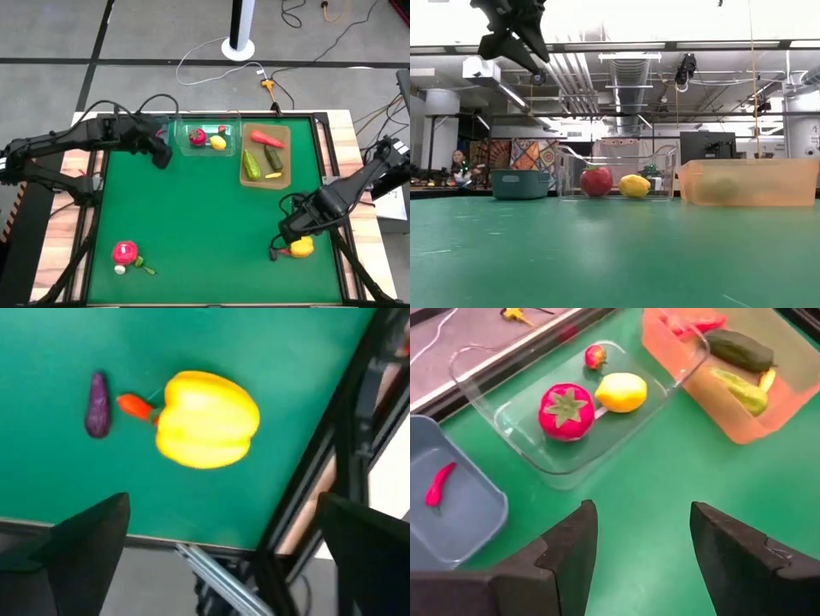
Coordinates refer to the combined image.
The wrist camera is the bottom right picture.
Query: What's the lemon at (x=621, y=392)'s width? Roughly is fine.
Result: 3 inches
Query: Give the depth of the red chilli at (x=438, y=482) relative to the camera.
[A] 12 inches [B] 21 inches
Result: [A] 12 inches
Query: Give me the depth of the lemon at (x=621, y=392).
[A] 9 inches [B] 21 inches [C] 14 inches [D] 30 inches
Result: [C] 14 inches
